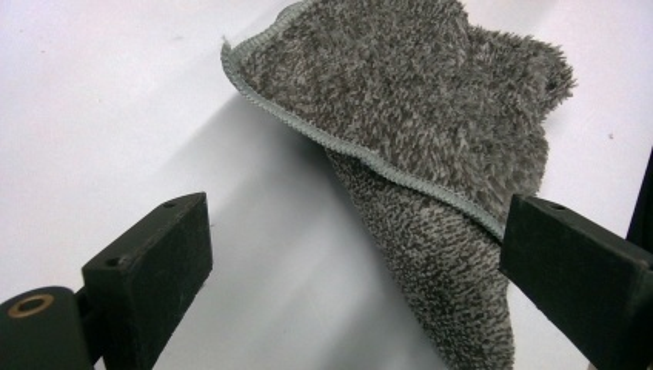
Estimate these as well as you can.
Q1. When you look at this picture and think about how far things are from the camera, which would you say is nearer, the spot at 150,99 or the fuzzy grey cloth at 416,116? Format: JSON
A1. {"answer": "fuzzy grey cloth at 416,116"}

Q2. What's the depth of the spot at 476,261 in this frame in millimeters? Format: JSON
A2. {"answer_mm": 113}

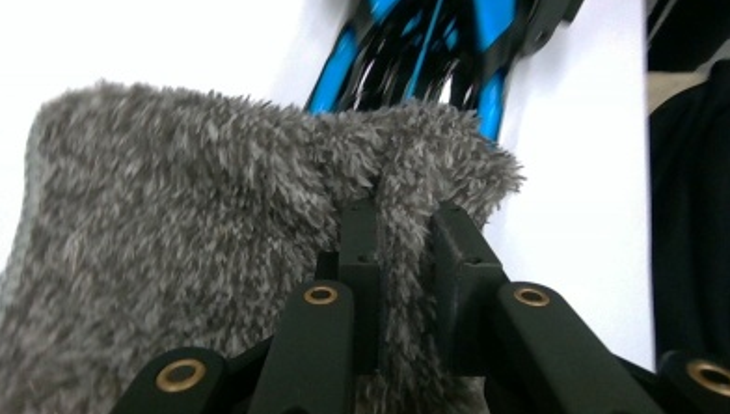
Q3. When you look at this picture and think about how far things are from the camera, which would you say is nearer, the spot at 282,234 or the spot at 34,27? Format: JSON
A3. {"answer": "spot at 282,234"}

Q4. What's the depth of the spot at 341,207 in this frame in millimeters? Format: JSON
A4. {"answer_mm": 92}

